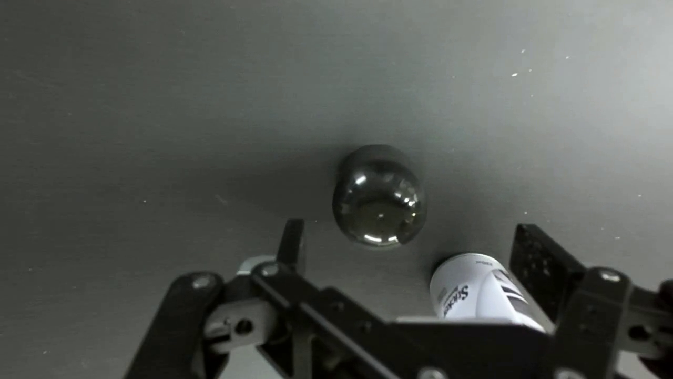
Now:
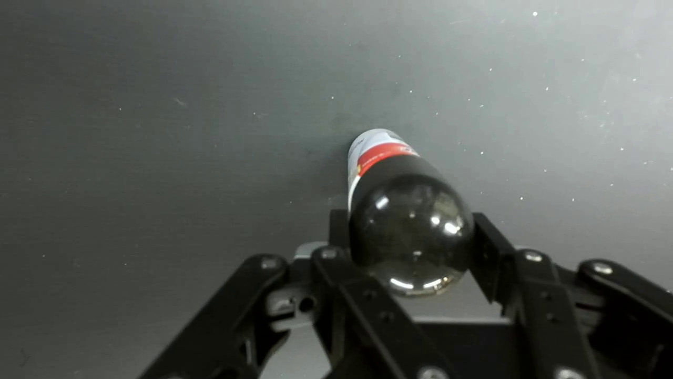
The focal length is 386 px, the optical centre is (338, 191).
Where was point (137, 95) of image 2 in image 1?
[168, 186]
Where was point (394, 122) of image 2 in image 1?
[496, 247]
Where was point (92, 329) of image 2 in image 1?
out of view
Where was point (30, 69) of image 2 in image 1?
[32, 145]
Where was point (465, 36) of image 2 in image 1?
[613, 151]
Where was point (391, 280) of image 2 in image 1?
moved
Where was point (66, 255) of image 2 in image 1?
[73, 353]
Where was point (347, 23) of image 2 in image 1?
[454, 123]
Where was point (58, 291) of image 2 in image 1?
out of view
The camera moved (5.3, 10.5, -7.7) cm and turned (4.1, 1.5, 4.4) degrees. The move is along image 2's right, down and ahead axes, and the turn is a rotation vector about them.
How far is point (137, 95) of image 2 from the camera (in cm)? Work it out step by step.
Same point in image 1: (168, 186)
Lens distortion: small
Corrected for the turn = (168, 186) rotated by (-4.1, -1.5, -4.4) degrees = (156, 227)
Disparity in y = 227 − 95 = 132 px
Pixels from centre = 227 − 191 = 36 px
Depth = (focal length × move down − pixels from centre × move ahead) / disparity = (386 × 10.5 − 36 × (-7.7)) / 132 = (4053 − (-277.2)) / 132 = 4330.2 / 132 = 32.8 cm
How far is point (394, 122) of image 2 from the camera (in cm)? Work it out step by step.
Same point in image 1: (496, 247)
Lens distortion: small
Corrected for the turn = (496, 247) rotated by (-4.1, -1.5, -4.4) degrees = (491, 263)
Disparity in y = 263 − 122 = 141 px
Pixels from centre = 263 − 191 = 72 px
Depth = (focal length × move down − pixels from centre × move ahead) / disparity = (386 × 10.5 − 72 × (-7.7)) / 141 = (4053 − (-554.4)) / 141 = 4607.4 / 141 = 32.7 cm
